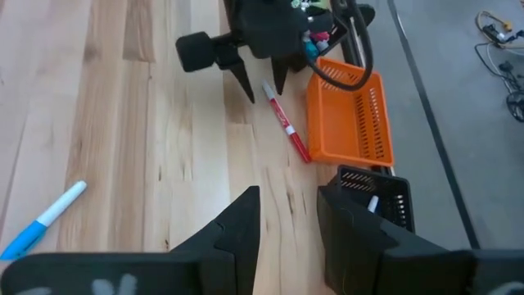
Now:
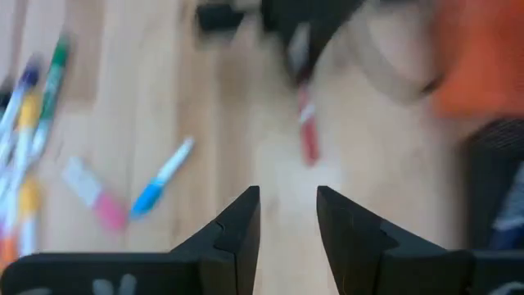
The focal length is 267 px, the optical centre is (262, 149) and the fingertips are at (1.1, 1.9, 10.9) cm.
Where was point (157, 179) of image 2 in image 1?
[41, 218]
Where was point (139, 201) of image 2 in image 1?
[15, 243]
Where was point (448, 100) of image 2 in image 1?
[312, 146]
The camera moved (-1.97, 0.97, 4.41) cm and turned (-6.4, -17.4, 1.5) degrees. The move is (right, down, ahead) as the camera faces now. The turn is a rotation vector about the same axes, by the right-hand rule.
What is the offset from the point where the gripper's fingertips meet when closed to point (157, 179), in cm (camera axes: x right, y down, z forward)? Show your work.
Same point in image 1: (41, 218)
Lens distortion: small
Without the rotation = (41, 218) rotated by (6.4, 17.4, -1.5) degrees = (157, 182)
Disparity in y = 182 - 179 = 3 px, too small to triangulate
Depth by eye ≈ 26.9 cm
Right of the camera = (x - centre x) * depth / focal length = (157 - 262) * 26.9 / 267 = -10.6 cm
Down from the camera = (y - centre y) * depth / focal length = (179 - 149) * 26.9 / 267 = 3.0 cm
Offset = (right, down, depth) - fingertips = (-10.6, 3.0, 26.9) - (1.1, 1.9, 10.9) = (-11.7, 1.1, 16.0) cm
Between the fingers? no
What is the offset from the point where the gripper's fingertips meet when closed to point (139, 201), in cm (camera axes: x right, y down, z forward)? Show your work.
Same point in image 1: (15, 243)
Lens distortion: small
Without the rotation = (15, 243) rotated by (6.4, 17.4, -1.5) degrees = (141, 201)
Disparity in x = 141 - 139 = 2 px, too small to triangulate
Depth by eye ≈ 26.2 cm
Right of the camera ≈ -12.2 cm
Down from the camera ≈ 5.2 cm
Offset = (right, down, depth) - fingertips = (-12.2, 5.2, 26.2) - (1.1, 1.9, 10.9) = (-13.3, 3.3, 15.3) cm
Between the fingers? no
